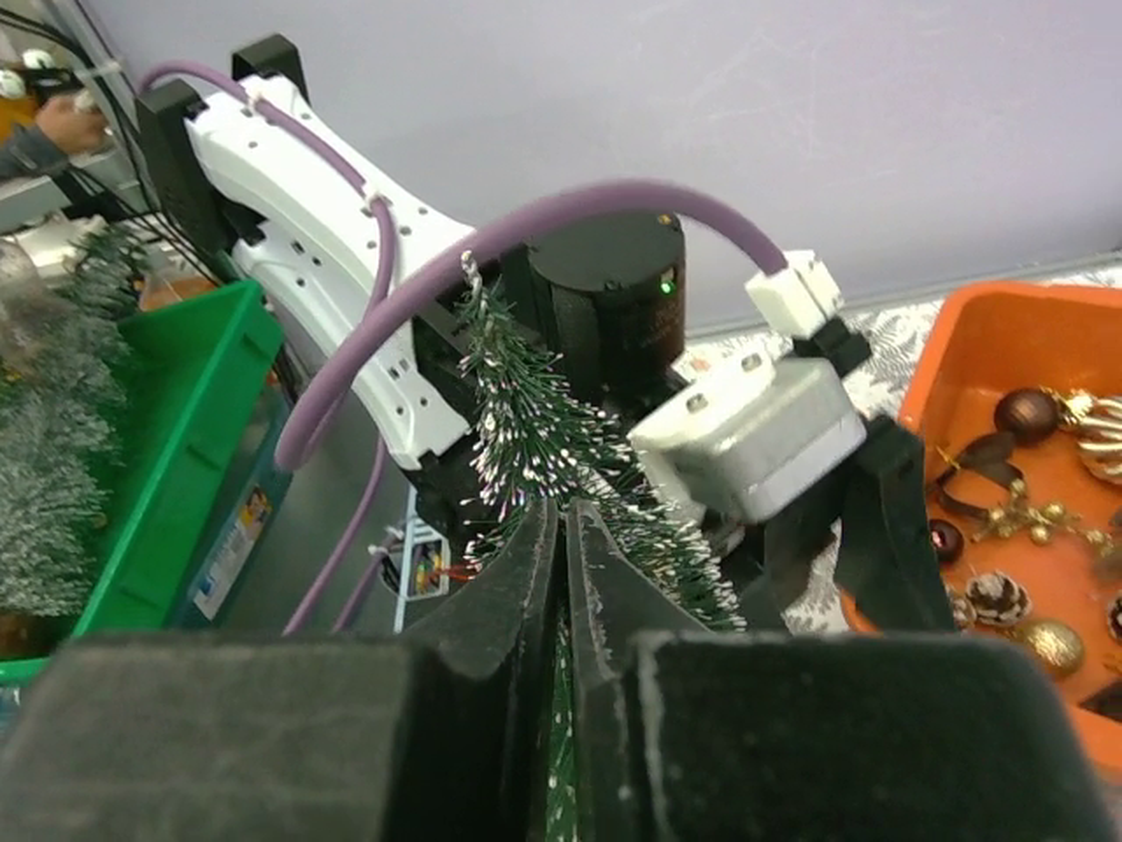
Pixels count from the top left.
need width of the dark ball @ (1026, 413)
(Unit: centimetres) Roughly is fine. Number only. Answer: 5
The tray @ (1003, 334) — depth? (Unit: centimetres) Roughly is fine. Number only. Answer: 60
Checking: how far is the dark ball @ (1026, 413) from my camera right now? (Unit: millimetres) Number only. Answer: 564
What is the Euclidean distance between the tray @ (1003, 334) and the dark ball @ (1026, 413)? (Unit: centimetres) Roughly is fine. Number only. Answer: 8
